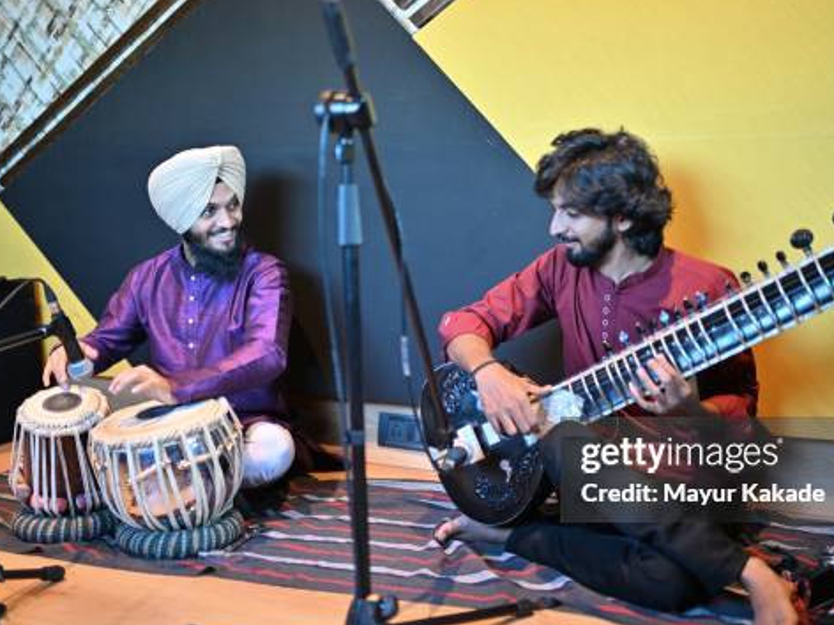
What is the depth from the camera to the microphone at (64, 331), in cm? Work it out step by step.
Opposite edges: (46, 283), (47, 386)
Real span parallel to the image plane ≈ 24.8 cm
Apparent span = √((47 - 46)² + (386 - 283)²) = 103 px
Focal length ≈ 970 px
Distance = focal length × real span / apparent span = 970 × 24.8 / 103 = 233.6 cm
